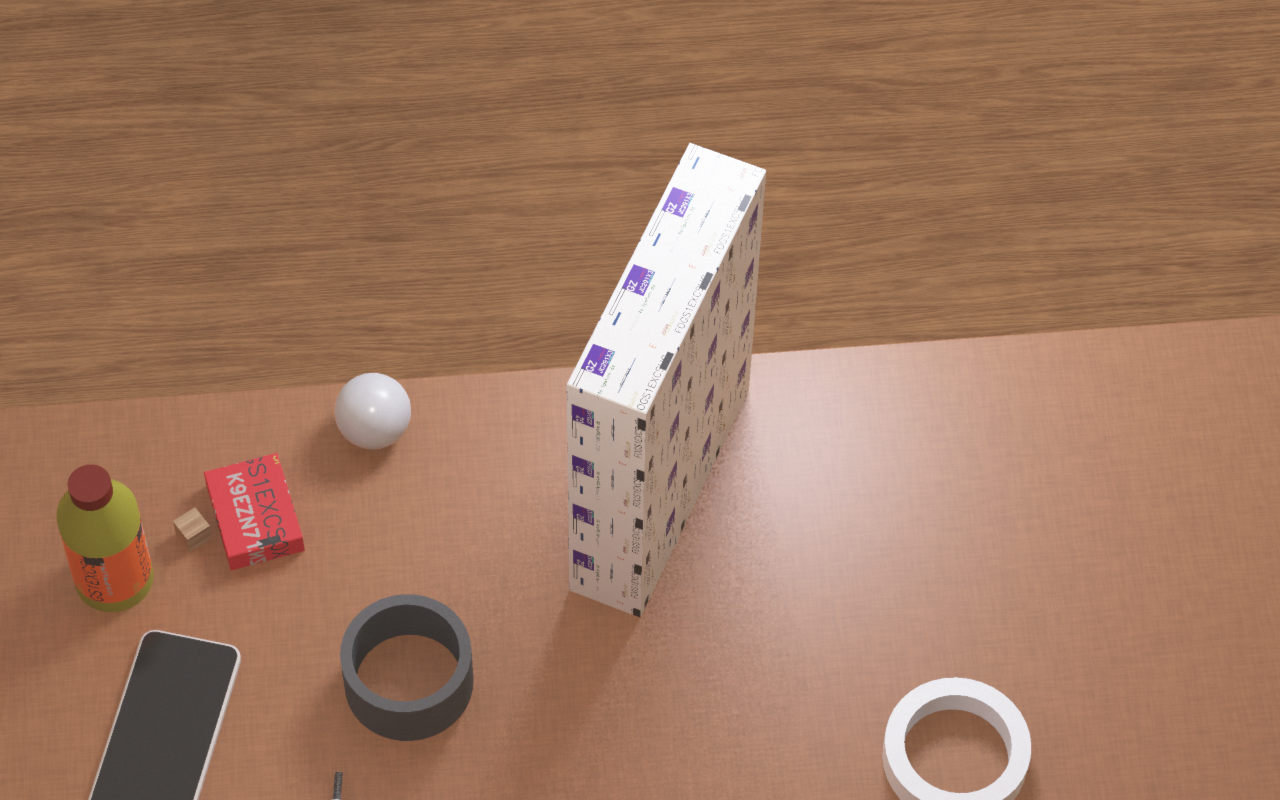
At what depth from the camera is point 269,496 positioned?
2.46 meters

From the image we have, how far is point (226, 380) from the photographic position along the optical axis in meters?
3.56

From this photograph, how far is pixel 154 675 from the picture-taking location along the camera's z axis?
2.40m

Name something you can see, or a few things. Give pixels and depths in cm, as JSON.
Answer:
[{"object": "cube", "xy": [192, 529], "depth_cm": 244.8}, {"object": "ball", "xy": [372, 411], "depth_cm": 246.2}]

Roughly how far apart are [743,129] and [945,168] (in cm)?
22.8

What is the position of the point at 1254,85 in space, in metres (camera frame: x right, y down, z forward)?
(0.690, -0.353, 3.769)

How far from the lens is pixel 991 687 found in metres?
2.39

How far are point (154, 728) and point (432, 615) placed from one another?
21.2 cm

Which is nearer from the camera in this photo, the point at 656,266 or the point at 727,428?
the point at 656,266

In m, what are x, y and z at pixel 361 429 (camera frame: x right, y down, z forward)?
(-0.205, 0.022, 2.466)

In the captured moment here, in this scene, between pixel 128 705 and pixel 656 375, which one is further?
pixel 128 705

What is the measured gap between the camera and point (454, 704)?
93.28 inches

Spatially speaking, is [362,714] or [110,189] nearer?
[362,714]

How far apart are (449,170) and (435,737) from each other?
1401 mm

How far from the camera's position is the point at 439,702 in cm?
234.8

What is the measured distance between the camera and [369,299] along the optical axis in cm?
361.0

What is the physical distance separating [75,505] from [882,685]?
1.927 feet

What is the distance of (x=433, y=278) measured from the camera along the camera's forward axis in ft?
11.89
